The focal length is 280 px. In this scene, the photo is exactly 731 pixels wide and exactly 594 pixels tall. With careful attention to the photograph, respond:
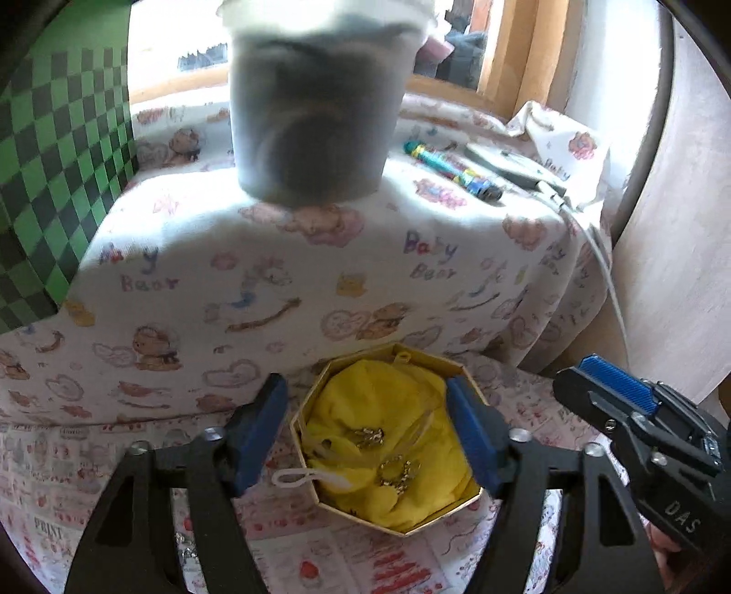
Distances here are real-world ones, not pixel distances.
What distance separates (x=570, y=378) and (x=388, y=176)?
5.38 inches

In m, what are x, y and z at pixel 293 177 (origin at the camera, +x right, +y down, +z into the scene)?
(-0.028, -0.052, 0.104)

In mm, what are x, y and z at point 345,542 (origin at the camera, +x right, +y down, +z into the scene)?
(-11, 147, 128)

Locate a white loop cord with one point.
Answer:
(292,479)

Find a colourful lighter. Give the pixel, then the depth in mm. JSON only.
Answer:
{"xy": [450, 172], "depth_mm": 157}

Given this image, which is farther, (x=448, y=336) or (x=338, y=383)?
(x=448, y=336)

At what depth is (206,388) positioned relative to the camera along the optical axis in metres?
0.150

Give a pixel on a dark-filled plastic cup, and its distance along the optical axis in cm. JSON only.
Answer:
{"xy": [315, 110], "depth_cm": 8.5}

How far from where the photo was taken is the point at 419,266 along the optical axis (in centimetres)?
13.1

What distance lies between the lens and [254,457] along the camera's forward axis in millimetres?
71

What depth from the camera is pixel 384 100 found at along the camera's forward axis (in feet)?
0.303

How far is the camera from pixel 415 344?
202 millimetres

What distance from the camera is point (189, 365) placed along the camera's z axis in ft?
0.424

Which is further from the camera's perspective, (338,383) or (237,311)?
(338,383)

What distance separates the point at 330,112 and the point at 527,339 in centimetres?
24.8

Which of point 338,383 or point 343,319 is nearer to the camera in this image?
point 343,319

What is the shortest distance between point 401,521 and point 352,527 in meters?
0.042

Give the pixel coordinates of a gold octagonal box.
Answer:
(466, 371)

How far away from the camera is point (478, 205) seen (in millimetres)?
139

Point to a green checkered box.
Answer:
(54,183)

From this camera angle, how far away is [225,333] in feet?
0.407

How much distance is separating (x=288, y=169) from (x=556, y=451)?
0.140 m
